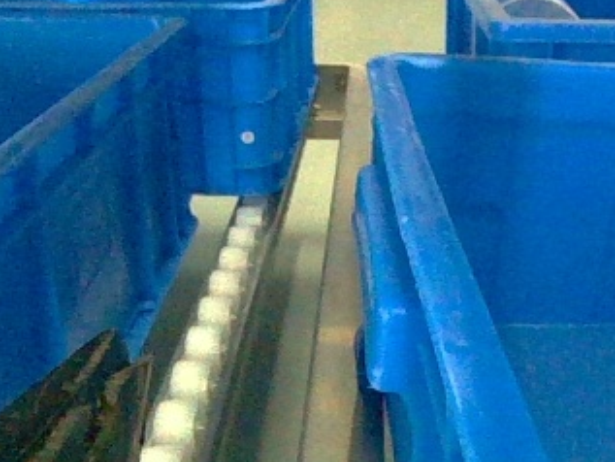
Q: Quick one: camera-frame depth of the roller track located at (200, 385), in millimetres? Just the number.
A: 477
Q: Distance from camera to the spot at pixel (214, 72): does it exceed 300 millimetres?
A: Yes.
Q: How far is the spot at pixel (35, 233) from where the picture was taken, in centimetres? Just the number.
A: 36.2
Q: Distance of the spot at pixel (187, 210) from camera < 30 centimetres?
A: No.
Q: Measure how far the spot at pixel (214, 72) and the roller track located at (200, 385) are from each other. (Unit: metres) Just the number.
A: 0.268
